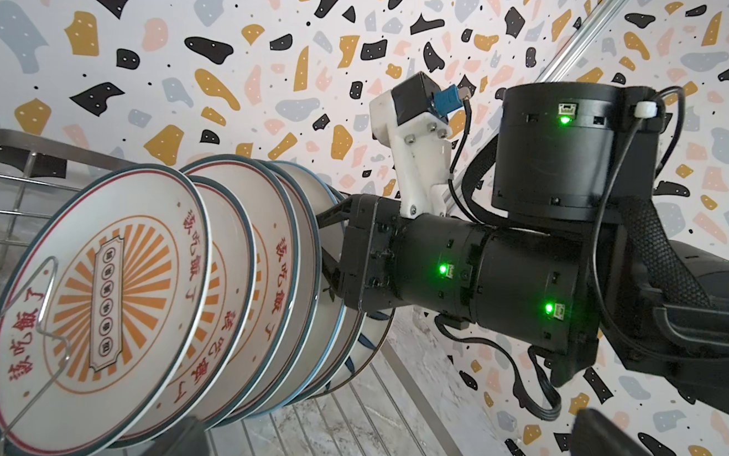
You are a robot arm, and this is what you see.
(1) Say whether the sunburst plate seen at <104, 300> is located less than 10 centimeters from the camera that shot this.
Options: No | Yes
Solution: No
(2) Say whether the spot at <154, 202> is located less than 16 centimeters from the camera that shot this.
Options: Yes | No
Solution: No
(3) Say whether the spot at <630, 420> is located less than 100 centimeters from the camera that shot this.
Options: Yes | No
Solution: Yes
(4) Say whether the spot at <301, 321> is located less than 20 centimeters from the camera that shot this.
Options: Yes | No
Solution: No
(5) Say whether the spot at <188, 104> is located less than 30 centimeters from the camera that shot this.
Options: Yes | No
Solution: No
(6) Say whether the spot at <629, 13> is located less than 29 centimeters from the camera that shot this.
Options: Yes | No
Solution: No
